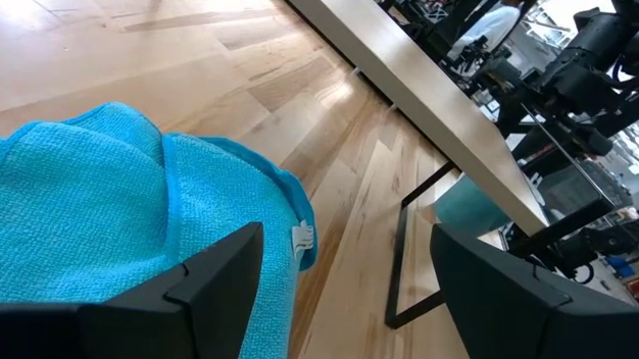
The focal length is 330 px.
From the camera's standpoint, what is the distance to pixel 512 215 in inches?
8.07

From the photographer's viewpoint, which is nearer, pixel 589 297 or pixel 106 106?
pixel 589 297

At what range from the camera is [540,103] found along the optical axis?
424 mm

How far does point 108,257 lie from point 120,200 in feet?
0.106

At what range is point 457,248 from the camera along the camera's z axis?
3.48 inches

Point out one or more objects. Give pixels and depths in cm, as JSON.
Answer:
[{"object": "teal cloth", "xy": [118, 220], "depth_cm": 17.4}]

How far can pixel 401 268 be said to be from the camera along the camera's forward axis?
351 mm

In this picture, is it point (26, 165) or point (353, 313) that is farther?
point (353, 313)

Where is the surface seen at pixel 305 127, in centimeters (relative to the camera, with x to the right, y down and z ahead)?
(-1.7, -6.4, 41.3)

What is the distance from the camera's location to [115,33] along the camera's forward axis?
29.6 cm

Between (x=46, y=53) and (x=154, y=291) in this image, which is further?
(x=46, y=53)

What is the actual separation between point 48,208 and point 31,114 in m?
0.078

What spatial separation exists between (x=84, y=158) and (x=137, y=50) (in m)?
0.168

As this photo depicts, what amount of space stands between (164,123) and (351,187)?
0.701 feet

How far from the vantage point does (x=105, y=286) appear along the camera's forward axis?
151 millimetres

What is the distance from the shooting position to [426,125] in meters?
0.198

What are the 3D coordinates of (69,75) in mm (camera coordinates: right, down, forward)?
(-177, -73, 235)

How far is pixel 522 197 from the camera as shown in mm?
211
